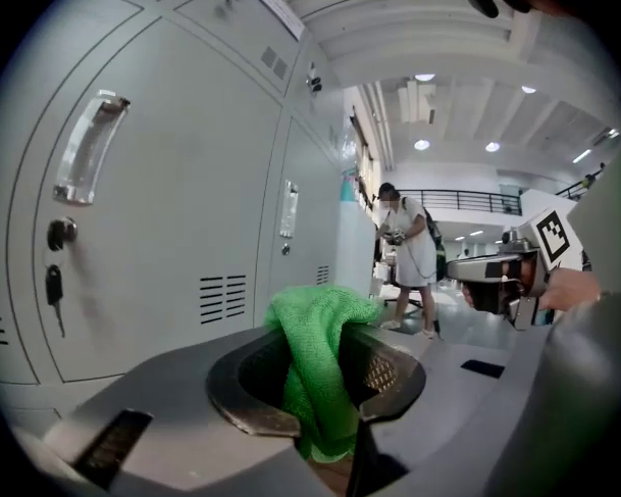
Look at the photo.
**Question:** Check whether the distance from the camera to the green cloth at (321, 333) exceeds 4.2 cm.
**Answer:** yes

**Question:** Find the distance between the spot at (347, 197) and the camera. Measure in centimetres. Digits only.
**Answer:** 63.4

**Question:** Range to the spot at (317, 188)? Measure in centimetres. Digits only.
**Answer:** 38.5

